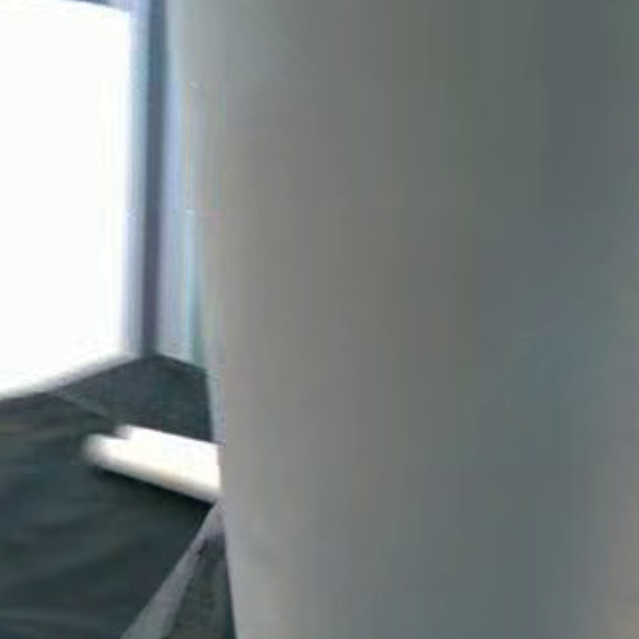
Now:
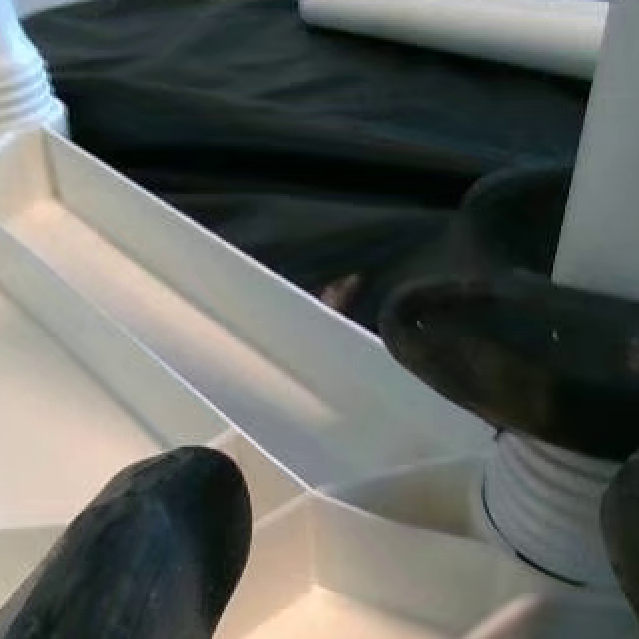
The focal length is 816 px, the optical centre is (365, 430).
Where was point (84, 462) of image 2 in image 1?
out of view
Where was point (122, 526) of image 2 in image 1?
on the gripper
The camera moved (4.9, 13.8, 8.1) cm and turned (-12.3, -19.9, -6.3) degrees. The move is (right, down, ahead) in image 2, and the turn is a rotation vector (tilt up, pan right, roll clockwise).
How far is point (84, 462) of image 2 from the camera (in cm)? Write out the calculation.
Match in image 1: out of view, so can't triangulate
Depth by eye ≈ 21.8 cm
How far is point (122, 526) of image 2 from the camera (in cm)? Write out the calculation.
Match in image 1: it moves with the camera, so can't triangulate
Depth by eye ≈ 7.6 cm
